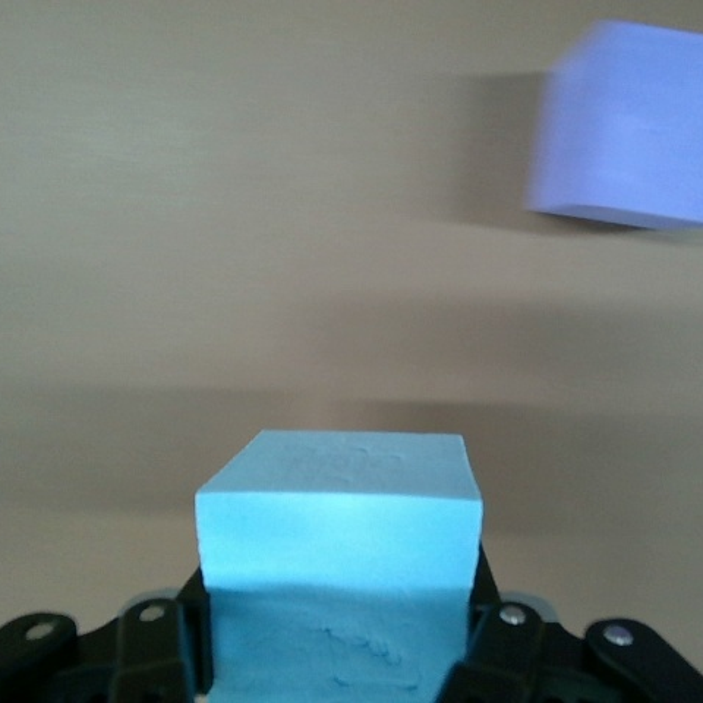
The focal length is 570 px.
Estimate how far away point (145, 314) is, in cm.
26.0
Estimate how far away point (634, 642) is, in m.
0.102
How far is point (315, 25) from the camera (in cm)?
23.8
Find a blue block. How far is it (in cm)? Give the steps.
Position in the image: (340, 535)
Endpoints: (201, 566), (475, 566)
Size in the image = 475 - 201 = 274 px
Actual size ≈ 6.1 cm
Depth = focal length · actual size / size in the image = 570 · 6.1 / 274 = 12.7 cm
